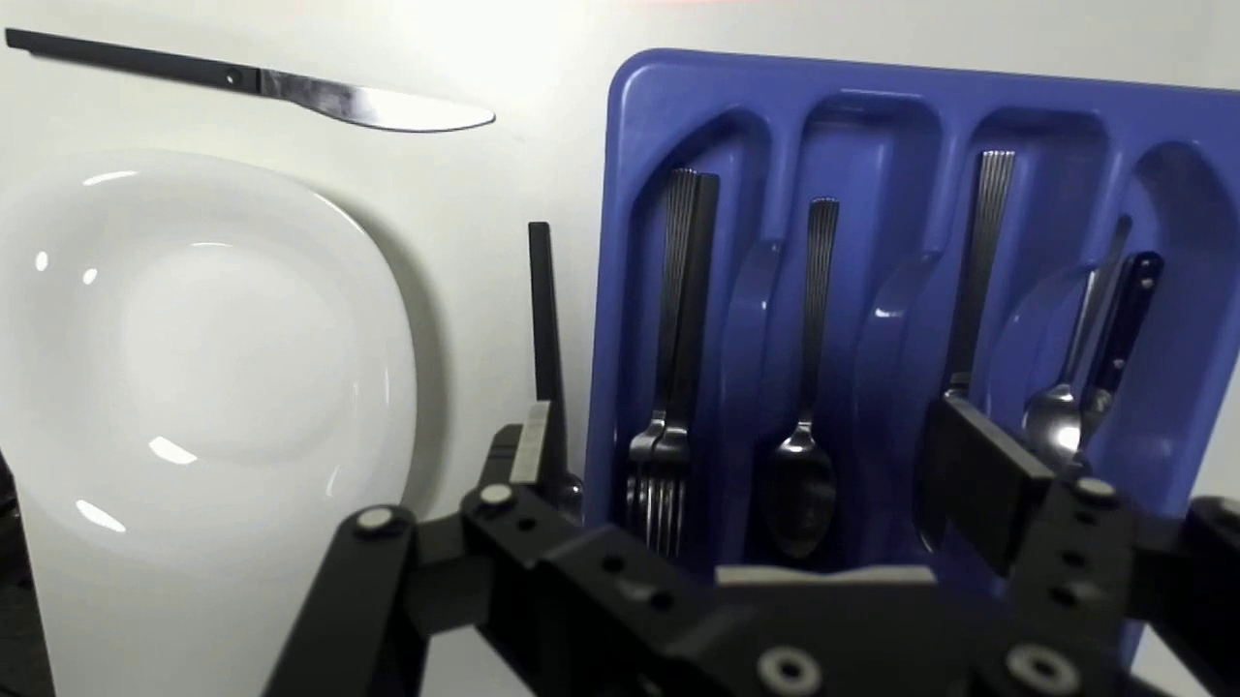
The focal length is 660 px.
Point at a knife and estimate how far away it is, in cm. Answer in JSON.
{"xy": [1143, 267], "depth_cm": 30.5}
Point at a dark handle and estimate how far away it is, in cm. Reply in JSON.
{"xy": [691, 332], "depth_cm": 33.2}
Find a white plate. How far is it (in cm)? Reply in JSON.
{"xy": [208, 347], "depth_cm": 34.3}
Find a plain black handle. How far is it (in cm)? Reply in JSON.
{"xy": [200, 71], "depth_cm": 30.7}
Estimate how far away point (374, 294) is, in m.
0.307
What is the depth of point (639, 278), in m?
0.320
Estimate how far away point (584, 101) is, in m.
0.307
